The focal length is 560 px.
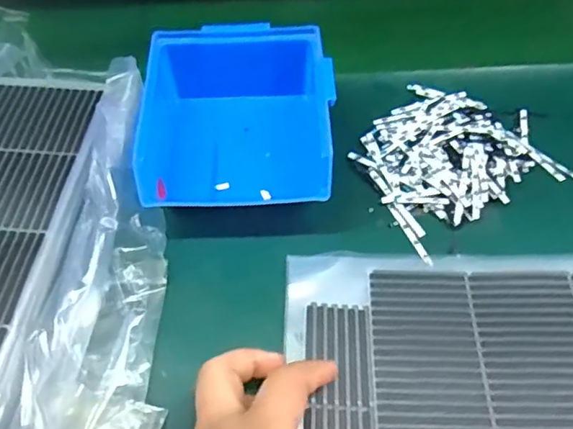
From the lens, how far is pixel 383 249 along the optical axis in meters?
0.38

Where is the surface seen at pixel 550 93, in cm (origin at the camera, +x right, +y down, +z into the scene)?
(21.0, -9.7, 45.0)

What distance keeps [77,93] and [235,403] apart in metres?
0.26

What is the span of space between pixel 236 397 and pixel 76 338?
0.341 ft

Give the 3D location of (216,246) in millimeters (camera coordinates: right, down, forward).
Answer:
(-47, 22, 377)

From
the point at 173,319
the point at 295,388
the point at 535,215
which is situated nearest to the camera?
the point at 295,388

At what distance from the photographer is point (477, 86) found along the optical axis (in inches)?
17.70

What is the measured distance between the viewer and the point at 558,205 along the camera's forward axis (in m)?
0.40

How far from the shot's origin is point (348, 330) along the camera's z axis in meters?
0.34

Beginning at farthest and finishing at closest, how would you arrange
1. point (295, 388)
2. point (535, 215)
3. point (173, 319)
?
1. point (535, 215)
2. point (173, 319)
3. point (295, 388)

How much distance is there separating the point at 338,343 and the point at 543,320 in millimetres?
125

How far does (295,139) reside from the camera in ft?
1.41

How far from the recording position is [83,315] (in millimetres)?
318

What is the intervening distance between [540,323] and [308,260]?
14.6cm

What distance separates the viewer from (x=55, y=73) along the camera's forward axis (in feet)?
1.50

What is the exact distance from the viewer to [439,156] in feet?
1.32

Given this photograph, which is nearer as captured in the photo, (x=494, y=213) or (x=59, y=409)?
(x=59, y=409)

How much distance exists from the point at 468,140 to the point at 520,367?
16.9cm

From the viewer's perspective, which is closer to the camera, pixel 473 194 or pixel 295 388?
pixel 295 388

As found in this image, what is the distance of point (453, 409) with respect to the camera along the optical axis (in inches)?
12.19

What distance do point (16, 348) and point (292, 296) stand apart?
0.533 feet

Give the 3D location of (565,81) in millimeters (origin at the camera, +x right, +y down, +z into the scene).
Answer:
(224, -107, 454)
